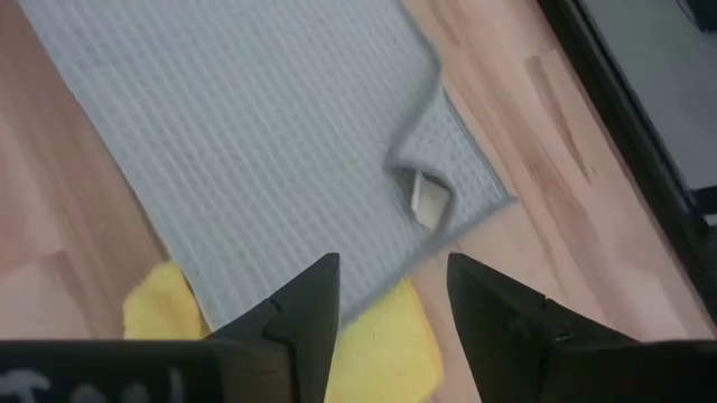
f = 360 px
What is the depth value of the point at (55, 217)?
16.4 cm
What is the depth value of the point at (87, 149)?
17.3 cm
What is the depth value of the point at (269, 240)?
19.1 cm
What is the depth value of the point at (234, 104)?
20.0 cm
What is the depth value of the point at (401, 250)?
21.3 cm
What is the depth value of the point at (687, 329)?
27.1 cm
